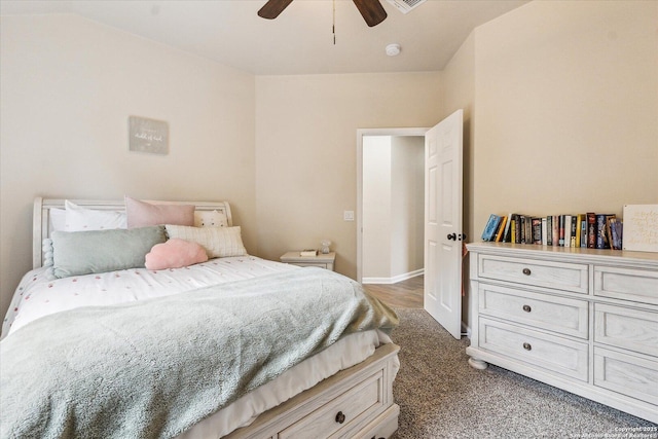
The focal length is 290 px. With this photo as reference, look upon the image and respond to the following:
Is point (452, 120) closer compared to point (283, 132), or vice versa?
point (452, 120)

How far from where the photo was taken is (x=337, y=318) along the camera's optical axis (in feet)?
4.10

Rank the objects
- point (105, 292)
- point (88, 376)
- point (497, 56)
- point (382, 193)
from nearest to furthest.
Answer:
point (88, 376)
point (105, 292)
point (497, 56)
point (382, 193)

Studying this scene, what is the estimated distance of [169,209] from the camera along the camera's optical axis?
2.37 meters

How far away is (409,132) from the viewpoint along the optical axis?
335 cm

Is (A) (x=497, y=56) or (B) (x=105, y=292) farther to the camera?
(A) (x=497, y=56)

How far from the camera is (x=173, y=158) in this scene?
9.45ft

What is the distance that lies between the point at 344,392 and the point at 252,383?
20.2 inches

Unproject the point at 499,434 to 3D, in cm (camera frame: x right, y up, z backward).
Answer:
(87, -110, -149)

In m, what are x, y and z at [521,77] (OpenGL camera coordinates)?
(1.55, 1.14, -2.34)

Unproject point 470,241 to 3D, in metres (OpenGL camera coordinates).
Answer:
(1.32, -0.20, -2.72)

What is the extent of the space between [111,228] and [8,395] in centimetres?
182

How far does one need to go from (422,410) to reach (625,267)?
4.41ft

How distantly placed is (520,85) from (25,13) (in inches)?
152

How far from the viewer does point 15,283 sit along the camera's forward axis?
2178mm

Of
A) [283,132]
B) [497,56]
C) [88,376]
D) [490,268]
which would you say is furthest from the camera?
[283,132]

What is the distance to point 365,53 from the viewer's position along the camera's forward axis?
297 centimetres

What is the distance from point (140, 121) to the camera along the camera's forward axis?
2.65 metres

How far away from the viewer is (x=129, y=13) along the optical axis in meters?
2.34

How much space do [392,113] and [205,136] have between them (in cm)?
210

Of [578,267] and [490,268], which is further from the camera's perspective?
[490,268]

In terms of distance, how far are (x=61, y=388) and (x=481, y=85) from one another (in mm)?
3146

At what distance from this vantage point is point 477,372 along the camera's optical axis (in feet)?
6.77
